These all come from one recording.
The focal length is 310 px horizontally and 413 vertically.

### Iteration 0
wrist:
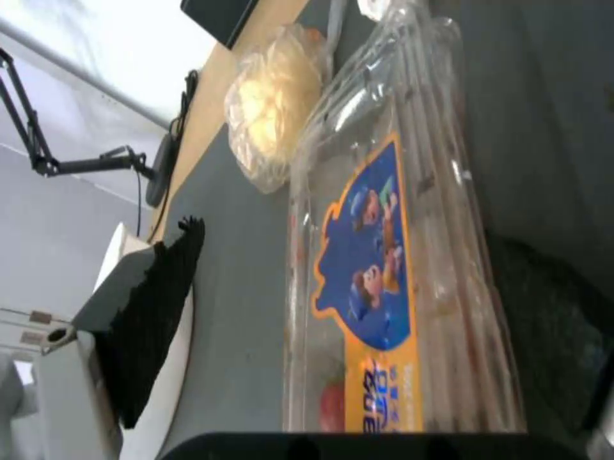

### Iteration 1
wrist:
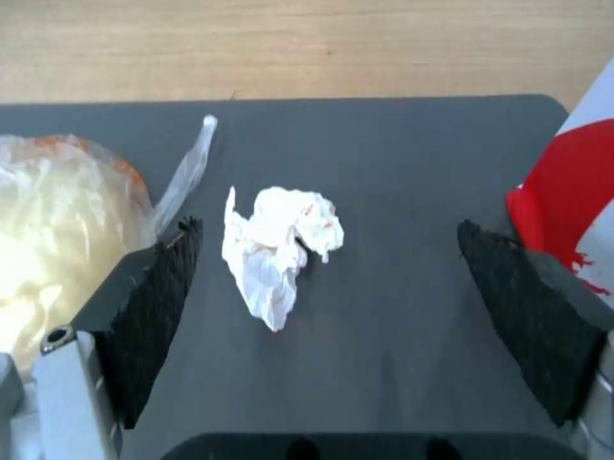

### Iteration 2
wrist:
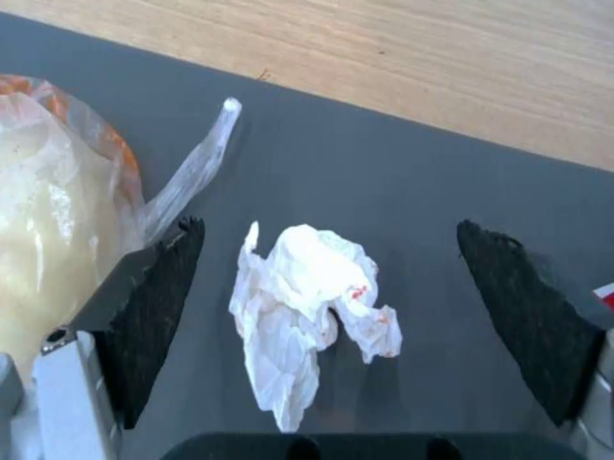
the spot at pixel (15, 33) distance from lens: 0.178 m.
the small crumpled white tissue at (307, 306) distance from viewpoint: 0.117 m.
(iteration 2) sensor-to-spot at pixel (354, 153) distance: 0.188 m.
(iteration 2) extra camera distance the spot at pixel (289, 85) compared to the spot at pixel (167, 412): 0.086 m.
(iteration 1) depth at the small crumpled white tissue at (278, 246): 0.158 m.
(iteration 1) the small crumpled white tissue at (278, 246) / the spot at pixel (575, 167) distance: 0.145 m.
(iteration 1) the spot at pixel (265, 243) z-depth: 0.159 m.
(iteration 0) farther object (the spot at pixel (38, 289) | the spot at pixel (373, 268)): The spot at pixel (38, 289).
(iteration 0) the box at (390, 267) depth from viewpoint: 0.117 m.
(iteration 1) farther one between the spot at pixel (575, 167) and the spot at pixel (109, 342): The spot at pixel (575, 167).
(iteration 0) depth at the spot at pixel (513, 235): 0.122 m.
